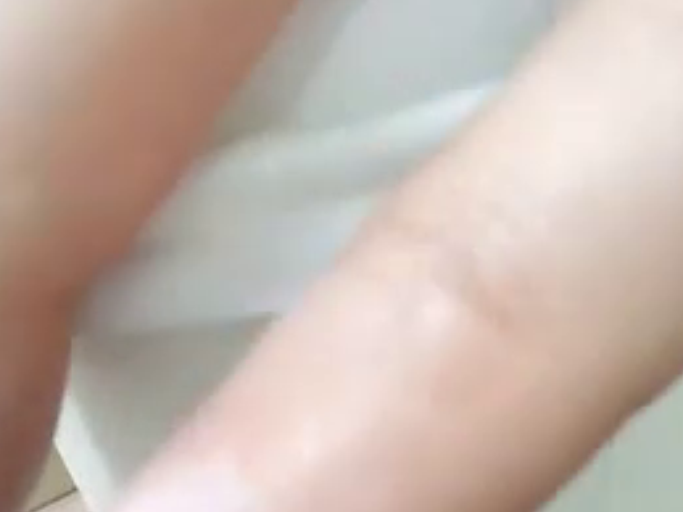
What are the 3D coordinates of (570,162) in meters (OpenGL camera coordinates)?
(0.013, 0.005, -0.052)

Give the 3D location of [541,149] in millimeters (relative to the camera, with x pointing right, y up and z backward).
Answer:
(11, 6, -52)

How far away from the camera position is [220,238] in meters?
0.069

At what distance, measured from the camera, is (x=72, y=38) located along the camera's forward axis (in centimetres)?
5.6

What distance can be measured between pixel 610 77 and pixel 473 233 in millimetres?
12

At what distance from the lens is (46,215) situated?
61mm

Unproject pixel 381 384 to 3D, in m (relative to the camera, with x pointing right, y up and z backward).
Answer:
(0.002, -0.007, -0.053)

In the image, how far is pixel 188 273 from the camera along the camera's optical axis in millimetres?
70

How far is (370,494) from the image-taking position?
0.174ft

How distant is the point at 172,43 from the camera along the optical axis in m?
0.058

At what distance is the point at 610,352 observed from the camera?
0.052 m

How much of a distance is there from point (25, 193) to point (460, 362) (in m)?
0.029

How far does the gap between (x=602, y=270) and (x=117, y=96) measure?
0.102ft

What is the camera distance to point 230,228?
0.069 metres

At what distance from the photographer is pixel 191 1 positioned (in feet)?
0.188
